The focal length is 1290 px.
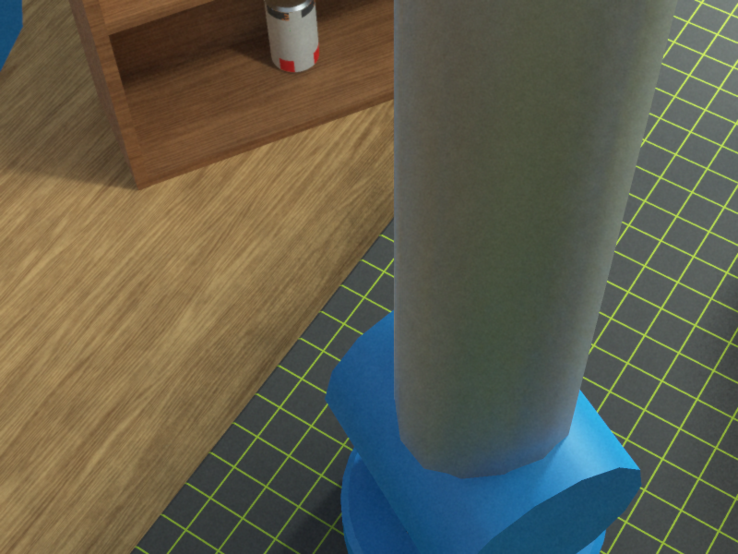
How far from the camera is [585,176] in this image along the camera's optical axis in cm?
38.3

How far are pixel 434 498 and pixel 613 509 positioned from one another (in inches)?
3.75

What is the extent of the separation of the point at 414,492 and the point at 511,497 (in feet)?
0.160

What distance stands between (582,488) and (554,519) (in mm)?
22

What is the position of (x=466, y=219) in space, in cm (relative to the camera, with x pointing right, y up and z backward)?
(3.0, 1.8, -40.3)

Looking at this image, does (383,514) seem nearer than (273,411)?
Yes

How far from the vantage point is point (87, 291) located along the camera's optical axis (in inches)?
62.71

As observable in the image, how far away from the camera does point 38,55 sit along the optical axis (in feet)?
5.941

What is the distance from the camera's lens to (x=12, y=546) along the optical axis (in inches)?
55.64

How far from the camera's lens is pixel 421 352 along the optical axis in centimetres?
49.1

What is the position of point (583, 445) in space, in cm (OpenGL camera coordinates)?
(9.3, -7.3, -56.0)

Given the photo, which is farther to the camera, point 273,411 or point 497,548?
point 273,411

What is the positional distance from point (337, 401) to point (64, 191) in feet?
3.753

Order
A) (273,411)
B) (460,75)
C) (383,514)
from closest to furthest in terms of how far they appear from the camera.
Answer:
(460,75) → (383,514) → (273,411)

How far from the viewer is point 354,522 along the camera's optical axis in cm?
65.8

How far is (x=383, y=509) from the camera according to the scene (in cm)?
66.1

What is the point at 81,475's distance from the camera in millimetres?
1457

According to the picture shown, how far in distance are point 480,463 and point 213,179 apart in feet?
3.891

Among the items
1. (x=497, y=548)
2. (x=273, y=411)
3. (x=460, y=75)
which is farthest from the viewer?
(x=273, y=411)

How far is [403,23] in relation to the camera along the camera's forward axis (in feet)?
1.184

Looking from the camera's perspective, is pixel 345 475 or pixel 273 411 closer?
pixel 345 475

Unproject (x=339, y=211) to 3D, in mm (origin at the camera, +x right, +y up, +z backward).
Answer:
(-38, 83, -1648)
